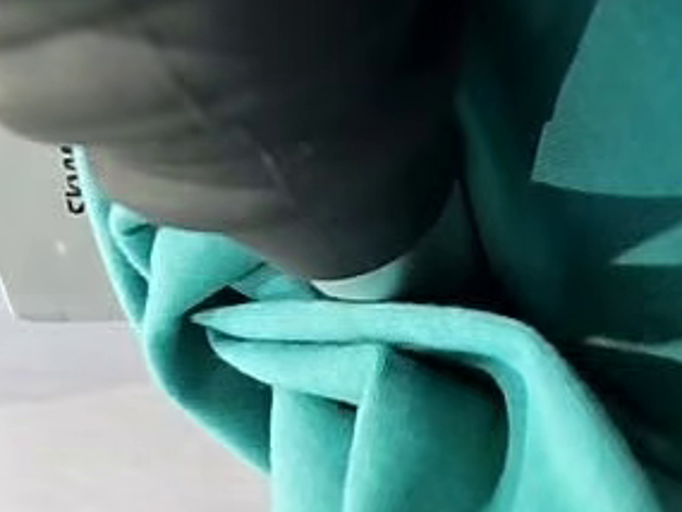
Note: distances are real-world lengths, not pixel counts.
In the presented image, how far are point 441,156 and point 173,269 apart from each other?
3.9 centimetres

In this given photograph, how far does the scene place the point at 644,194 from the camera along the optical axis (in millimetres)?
86

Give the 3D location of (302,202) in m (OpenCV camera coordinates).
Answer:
(-0.004, -0.006, 0.084)

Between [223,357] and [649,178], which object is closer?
[649,178]

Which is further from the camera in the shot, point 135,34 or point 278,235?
point 278,235

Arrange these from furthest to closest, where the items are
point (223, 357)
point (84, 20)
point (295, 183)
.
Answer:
point (223, 357) → point (295, 183) → point (84, 20)

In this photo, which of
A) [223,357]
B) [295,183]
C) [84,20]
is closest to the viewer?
[84,20]

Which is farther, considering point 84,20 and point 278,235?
point 278,235

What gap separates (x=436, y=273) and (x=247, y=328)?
0.088 ft

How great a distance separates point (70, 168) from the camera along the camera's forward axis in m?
0.214

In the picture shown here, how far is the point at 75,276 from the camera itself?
0.238 meters

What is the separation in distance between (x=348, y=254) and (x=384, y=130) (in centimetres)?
1.6

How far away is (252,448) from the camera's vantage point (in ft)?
0.381

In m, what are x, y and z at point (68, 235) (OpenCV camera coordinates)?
(-0.075, -0.005, 0.227)

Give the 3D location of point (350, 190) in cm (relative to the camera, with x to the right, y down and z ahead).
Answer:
(0.1, -0.7, 8.5)

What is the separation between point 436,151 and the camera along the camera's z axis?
0.085 metres

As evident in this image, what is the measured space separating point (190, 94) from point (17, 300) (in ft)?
0.645

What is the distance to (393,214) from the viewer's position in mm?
87

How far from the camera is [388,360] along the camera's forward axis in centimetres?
9.1

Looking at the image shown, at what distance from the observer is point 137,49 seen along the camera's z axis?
0.210 feet

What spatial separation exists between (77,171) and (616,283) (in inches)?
6.46

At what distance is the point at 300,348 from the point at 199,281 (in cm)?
1.6

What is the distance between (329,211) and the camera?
0.086 m
